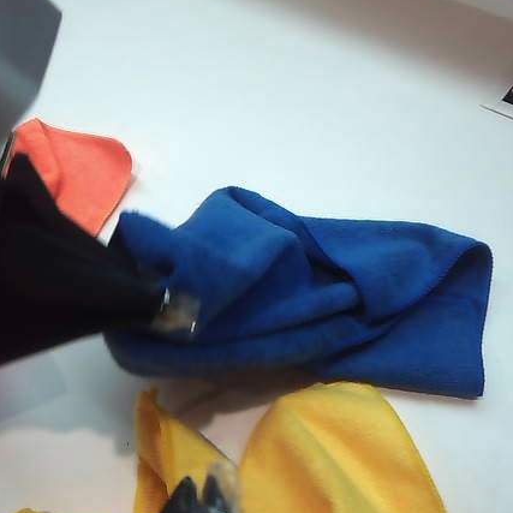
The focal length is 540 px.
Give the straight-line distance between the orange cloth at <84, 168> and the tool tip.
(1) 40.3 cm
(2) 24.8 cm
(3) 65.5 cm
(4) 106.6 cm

1

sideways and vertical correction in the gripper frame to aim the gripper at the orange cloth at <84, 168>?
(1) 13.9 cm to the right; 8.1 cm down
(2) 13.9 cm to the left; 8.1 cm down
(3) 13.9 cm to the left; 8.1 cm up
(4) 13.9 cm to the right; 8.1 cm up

2

